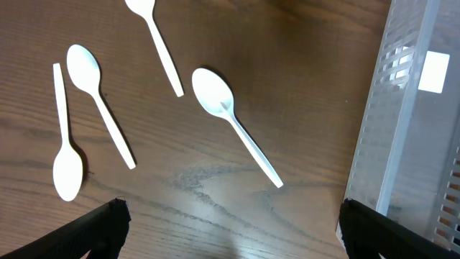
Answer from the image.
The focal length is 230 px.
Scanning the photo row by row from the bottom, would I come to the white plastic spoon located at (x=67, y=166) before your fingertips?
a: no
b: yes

a

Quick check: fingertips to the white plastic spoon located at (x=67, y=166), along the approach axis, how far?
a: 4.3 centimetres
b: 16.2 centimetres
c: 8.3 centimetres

b

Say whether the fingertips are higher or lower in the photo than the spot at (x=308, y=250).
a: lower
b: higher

b

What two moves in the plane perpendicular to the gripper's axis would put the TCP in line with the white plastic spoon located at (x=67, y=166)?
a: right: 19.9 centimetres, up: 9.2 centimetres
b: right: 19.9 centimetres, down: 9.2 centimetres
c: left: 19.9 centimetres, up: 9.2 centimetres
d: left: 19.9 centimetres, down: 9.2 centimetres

d

